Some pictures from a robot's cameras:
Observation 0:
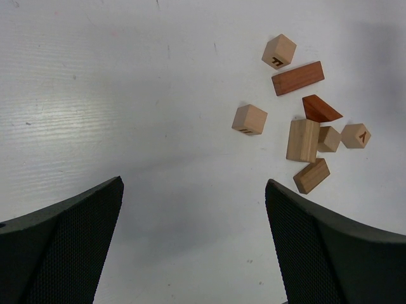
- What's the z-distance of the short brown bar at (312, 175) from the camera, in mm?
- 376 mm.
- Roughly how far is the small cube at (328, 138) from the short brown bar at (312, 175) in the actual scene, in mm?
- 60 mm.
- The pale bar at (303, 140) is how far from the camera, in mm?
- 350 mm.
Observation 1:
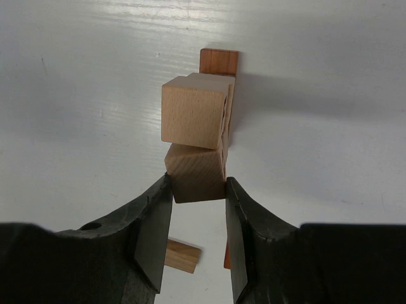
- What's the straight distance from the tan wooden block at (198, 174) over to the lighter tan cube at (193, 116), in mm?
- 32 mm.
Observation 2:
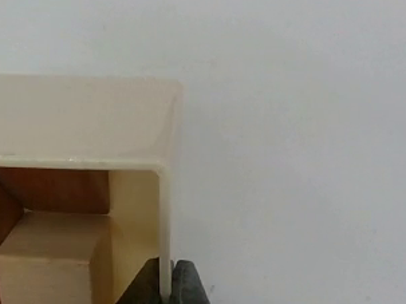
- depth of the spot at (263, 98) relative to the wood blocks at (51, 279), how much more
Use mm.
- 216 mm.
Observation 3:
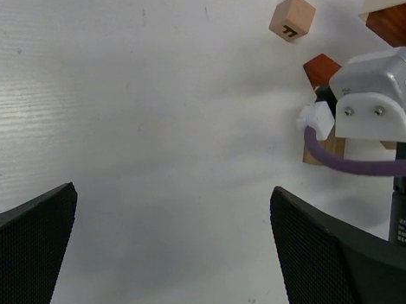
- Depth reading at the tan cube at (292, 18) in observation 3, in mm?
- 338 mm.
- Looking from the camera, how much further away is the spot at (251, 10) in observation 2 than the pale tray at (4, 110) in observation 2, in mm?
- 251 mm.
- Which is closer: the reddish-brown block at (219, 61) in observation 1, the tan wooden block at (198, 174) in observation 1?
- The tan wooden block.
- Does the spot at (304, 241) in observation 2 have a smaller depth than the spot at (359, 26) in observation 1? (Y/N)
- N.
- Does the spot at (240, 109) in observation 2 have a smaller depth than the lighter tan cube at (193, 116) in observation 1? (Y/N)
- N.
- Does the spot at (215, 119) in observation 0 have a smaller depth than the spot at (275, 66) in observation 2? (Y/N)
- Y.
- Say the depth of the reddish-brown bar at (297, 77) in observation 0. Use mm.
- 361 mm.
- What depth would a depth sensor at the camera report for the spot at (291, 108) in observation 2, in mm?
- 404 mm.
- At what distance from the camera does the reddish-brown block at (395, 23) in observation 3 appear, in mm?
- 290 mm.
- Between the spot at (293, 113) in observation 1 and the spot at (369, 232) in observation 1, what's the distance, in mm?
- 197 mm.
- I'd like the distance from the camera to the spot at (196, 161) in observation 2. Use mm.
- 359 mm.
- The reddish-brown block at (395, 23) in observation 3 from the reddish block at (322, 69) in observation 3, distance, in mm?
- 86 mm.
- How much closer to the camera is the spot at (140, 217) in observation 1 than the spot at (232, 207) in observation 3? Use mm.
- 260 mm.
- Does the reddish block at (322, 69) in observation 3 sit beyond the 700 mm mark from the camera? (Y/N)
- N.
